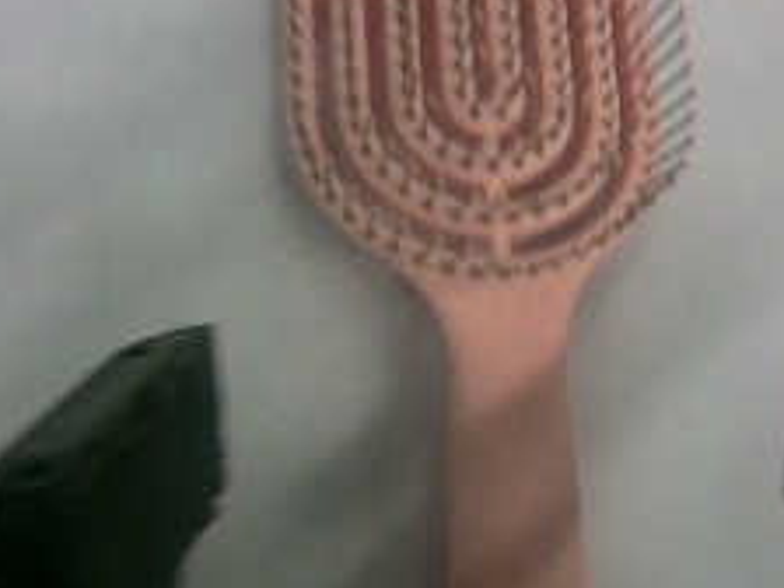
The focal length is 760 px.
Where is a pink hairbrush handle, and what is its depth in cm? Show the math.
Position in the image: (516, 505)
Edges: (449, 524), (579, 518)
Span in the image = √((579 - 449)² + (524 - 518)²) = 130 px
Physical span ≈ 2.2 cm
Depth = focal length × physical span / span in the image = 760 × 2.2 / 130 = 12.9 cm
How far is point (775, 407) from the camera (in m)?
0.159
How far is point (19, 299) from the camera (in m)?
0.140
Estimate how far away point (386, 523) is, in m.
0.147
